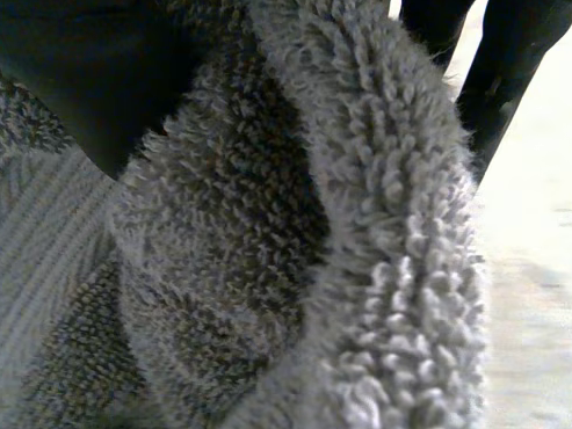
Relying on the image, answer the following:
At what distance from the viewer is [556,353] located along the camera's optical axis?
49.8 centimetres

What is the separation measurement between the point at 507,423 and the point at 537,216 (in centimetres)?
24.7

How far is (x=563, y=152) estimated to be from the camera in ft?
1.92

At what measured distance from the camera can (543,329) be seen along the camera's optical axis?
20.00 inches

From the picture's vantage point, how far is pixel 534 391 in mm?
486

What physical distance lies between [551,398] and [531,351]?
0.05m

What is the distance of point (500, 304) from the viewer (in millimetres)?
522

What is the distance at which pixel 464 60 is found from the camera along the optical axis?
0.62 metres

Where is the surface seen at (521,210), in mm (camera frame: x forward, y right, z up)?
(560, 293, 5)

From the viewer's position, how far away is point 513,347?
1.652 feet

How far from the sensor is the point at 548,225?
551mm

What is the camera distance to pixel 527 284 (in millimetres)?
527

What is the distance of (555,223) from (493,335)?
16.4 cm

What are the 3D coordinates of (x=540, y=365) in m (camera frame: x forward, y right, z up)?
(0.495, 0.282, -0.168)

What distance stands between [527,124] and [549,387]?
0.33m

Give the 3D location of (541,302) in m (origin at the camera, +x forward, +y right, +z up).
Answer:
(0.519, 0.296, -0.102)
